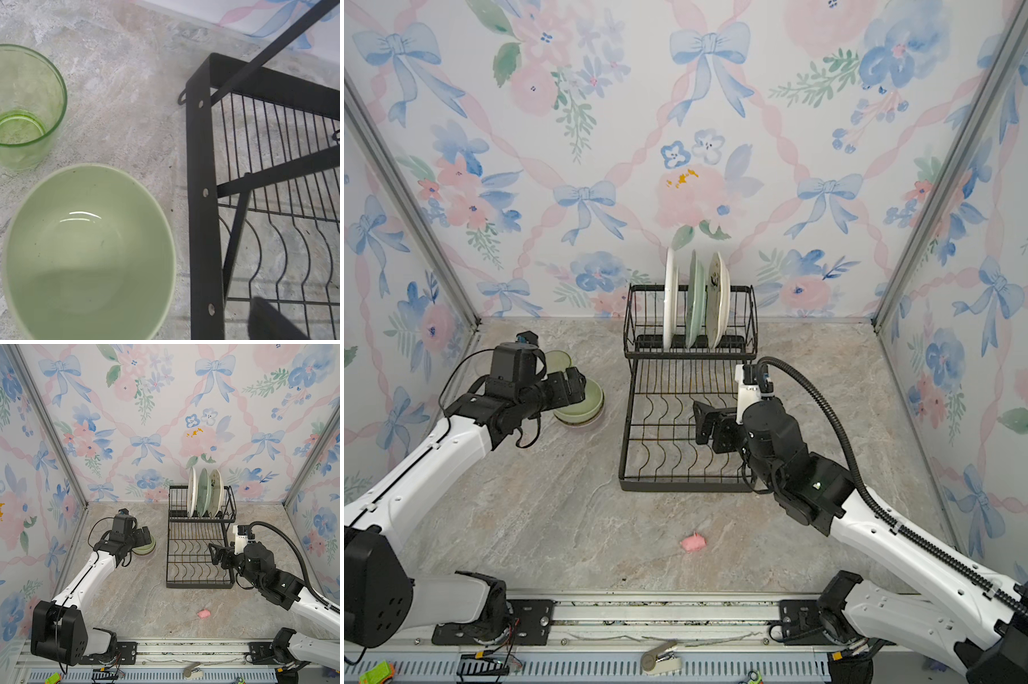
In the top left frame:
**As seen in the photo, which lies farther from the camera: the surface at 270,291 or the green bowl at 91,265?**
The surface at 270,291

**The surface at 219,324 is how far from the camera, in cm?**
22.9 centimeters

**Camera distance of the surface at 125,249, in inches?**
9.2 inches

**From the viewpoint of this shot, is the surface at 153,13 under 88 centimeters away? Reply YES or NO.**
YES

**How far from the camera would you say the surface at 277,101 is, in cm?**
41.2 centimeters

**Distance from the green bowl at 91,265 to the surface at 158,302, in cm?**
7.1 centimeters

